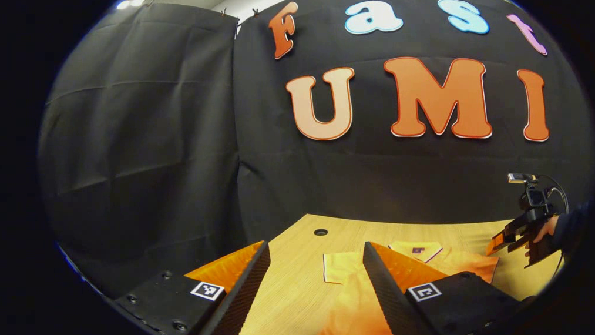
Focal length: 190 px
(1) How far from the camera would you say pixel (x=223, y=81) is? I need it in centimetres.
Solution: 86.6 cm
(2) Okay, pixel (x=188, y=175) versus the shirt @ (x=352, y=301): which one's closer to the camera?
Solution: the shirt @ (x=352, y=301)
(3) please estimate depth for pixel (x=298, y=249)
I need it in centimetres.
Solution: 59.3 cm
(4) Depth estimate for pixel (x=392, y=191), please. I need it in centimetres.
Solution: 65.4 cm
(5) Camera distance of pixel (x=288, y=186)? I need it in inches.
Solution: 34.3 in
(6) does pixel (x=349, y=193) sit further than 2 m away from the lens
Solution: no
